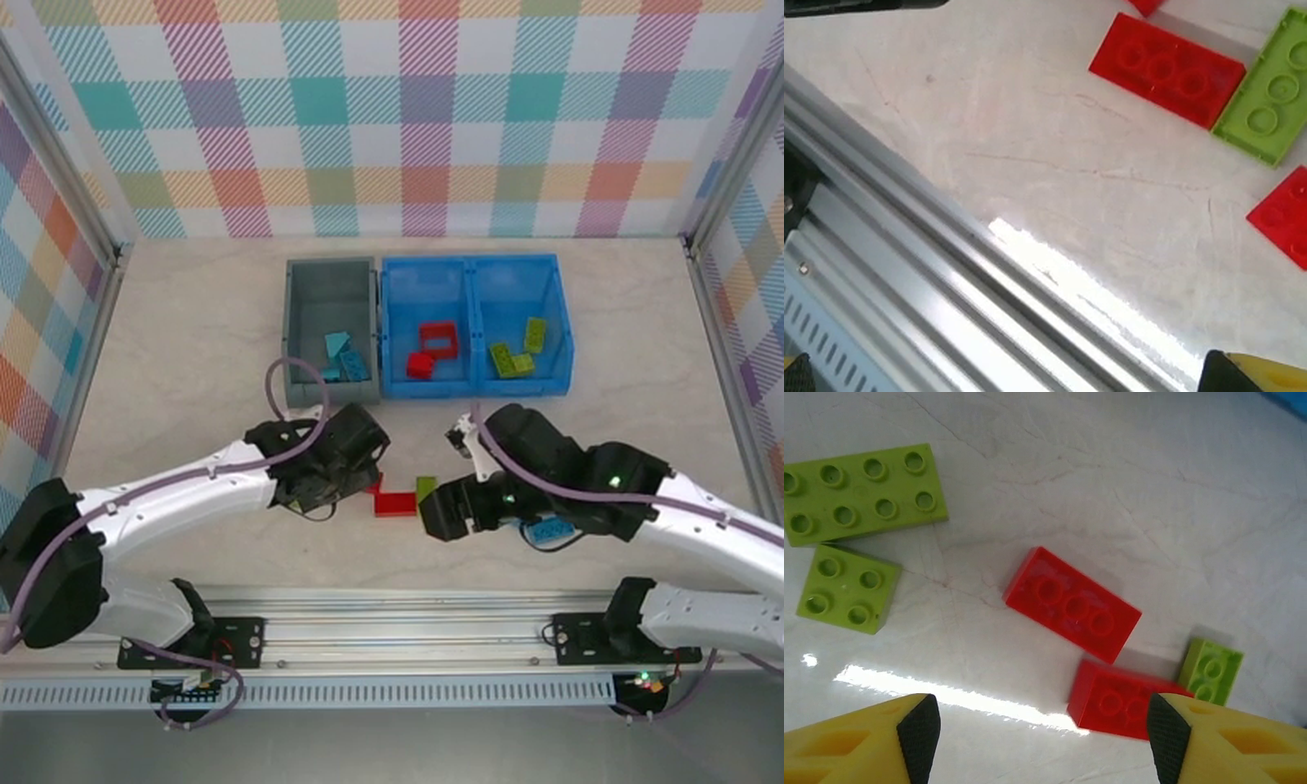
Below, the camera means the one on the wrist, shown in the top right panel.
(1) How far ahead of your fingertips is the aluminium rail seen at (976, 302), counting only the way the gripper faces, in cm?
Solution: Approx. 18.3 cm
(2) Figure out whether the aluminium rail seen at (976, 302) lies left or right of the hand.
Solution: Left
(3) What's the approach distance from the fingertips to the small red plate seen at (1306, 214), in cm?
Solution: Approx. 12.1 cm
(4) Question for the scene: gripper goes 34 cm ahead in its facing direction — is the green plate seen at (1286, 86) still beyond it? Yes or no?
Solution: No
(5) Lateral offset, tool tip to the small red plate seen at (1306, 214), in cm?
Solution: 12.3 cm to the right
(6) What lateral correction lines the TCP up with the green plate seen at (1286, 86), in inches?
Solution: 4.8 in to the right
